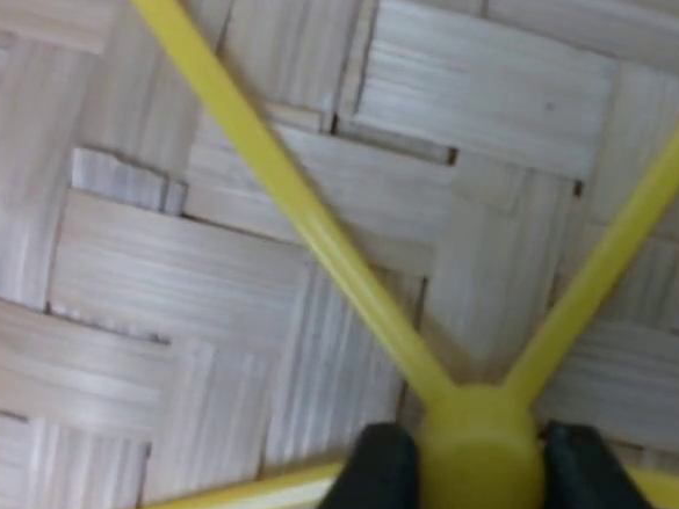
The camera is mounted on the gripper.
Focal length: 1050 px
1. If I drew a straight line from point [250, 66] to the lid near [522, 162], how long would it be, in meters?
~0.035 m
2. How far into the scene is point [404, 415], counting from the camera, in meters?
~0.127 m
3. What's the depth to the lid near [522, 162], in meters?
~0.126 m
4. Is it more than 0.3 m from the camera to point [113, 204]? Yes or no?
no
